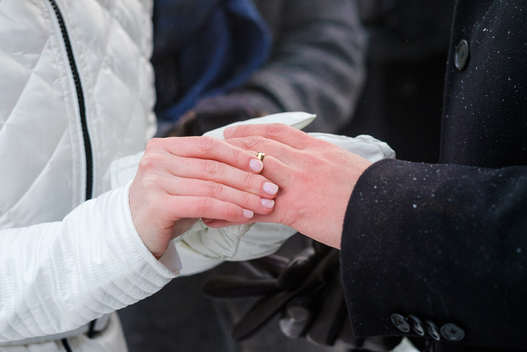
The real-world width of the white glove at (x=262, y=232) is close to 0.101 m.
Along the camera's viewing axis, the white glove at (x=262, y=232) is 0.504 m out.
